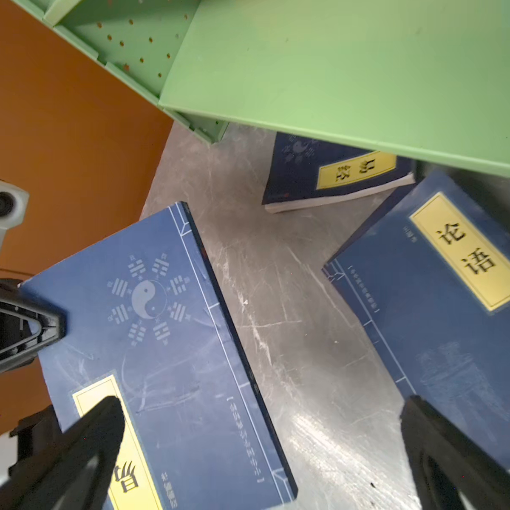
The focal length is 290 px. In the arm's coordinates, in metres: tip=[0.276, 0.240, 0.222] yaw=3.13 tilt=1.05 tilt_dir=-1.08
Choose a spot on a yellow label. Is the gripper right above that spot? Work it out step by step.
Yellow label: pixel (495, 280)
Going straight down, the gripper lands at: (413, 387)
Gap right in the image ≈ 0.074 m
Gap up in the image ≈ 0.068 m
Image right, in the arm's axes = (cos(yaw), sin(yaw)) = (cos(3.13), sin(3.13)) = (-1.000, 0.012)
Image up, in the arm's axes = (-sin(yaw), cos(yaw)) = (-0.012, -1.000)
Move = gap right * image right + gap up * image up = 0.074 * (-1.000, 0.012) + 0.068 * (-0.012, -1.000) = (-0.075, -0.067) m
Goal = tip + move = (0.276, 0.240) + (-0.075, -0.067) = (0.201, 0.173) m
Length of the move = sqrt((-0.075)^2 + (-0.067)^2) = 0.101 m
Lined up (within 0.02 m)? 0.101 >= 0.02, so no
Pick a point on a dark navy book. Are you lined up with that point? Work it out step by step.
Dark navy book: pixel (319, 172)
Going straight down, the gripper lands at: (413, 387)
Gap right in the image ≈ -0.059 m
Gap up in the image ≈ 0.224 m
Image right, in the arm's axes = (cos(yaw), sin(yaw)) = (cos(3.13), sin(3.13)) = (-1.000, 0.012)
Image up, in the arm's axes = (-sin(yaw), cos(yaw)) = (-0.012, -1.000)
Move = gap right * image right + gap up * image up = -0.059 * (-1.000, 0.012) + 0.224 * (-0.012, -1.000) = (0.056, -0.225) m
Goal = tip + move = (0.276, 0.240) + (0.056, -0.225) = (0.332, 0.015) m
Length of the move = sqrt(0.056^2 + (-0.225)^2) = 0.232 m
Lined up (within 0.02 m)? 0.232 >= 0.02, so no
